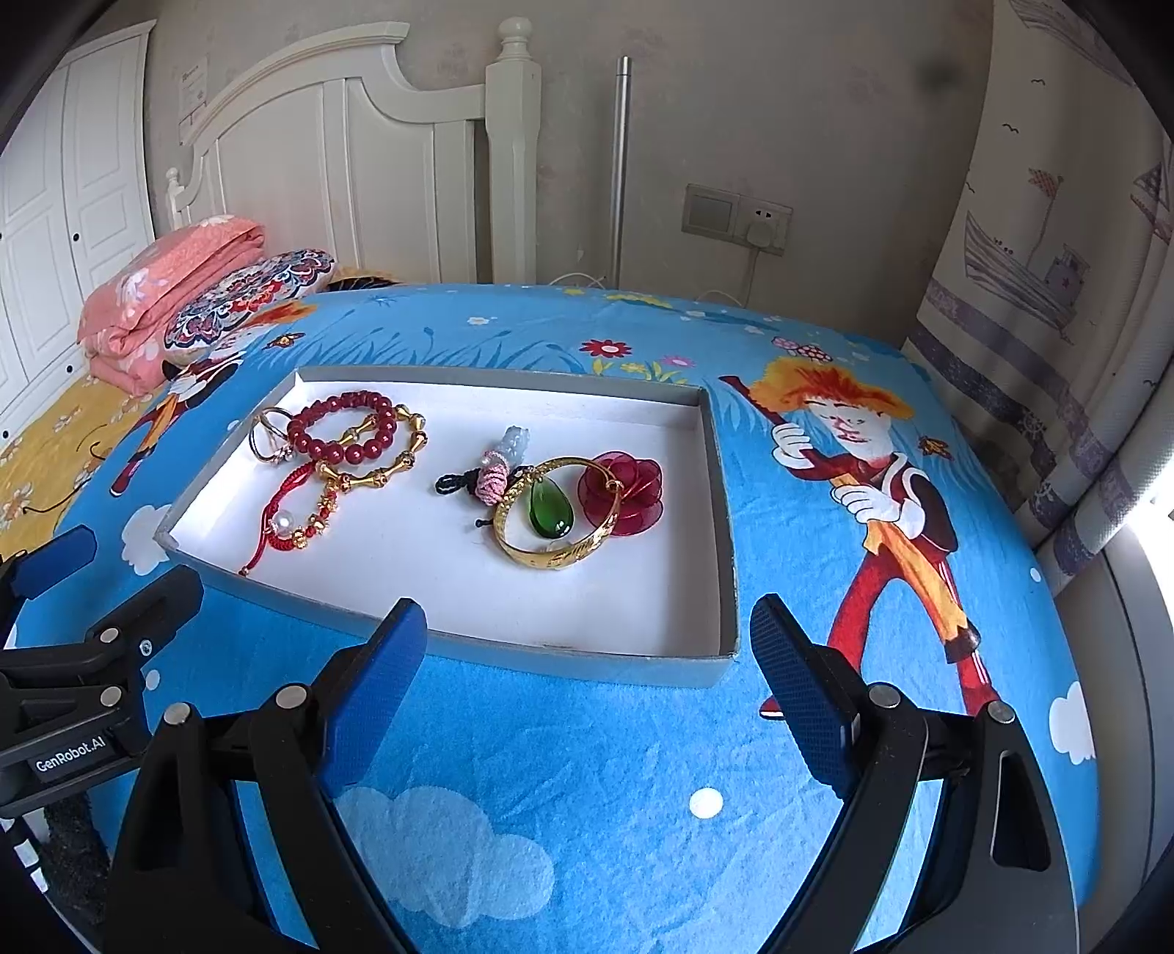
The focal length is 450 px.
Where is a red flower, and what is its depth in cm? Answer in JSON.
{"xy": [601, 349], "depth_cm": 36.4}
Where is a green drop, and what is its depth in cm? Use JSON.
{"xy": [552, 514], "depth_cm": 21.8}
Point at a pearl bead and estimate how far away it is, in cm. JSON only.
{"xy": [283, 525], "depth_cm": 20.9}
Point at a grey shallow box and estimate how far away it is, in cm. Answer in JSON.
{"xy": [646, 610], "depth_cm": 19.2}
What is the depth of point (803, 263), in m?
0.637
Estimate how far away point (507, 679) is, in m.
0.169
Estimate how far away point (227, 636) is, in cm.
16.3
